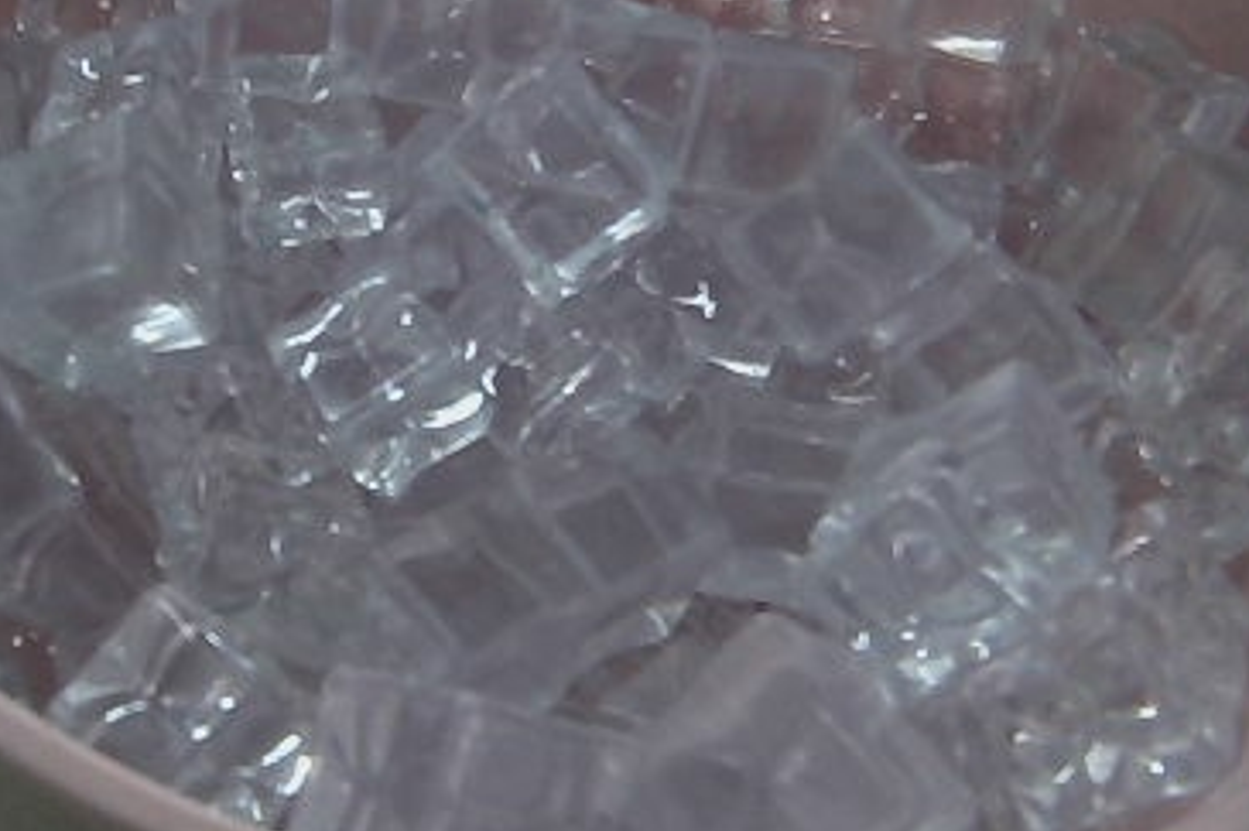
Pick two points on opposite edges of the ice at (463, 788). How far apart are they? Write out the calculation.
True span ≈ 2.9 cm
Opposite edges: (314, 751), (620, 827)
Span in pixels = √((620 − 314)² + (827 − 751)²) = 315 px
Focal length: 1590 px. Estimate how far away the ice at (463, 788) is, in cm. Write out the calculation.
Distance = focal length × true span / span in pixels = 1590 × 2.9 / 315 = 14.6 cm
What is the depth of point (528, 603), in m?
0.177
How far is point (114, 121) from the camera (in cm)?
18.7
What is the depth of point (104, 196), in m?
0.182
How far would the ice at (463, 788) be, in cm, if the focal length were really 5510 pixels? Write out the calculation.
Distance = focal length × true span / span in pixels = 5510 × 2.9 / 315 = 50.7 cm
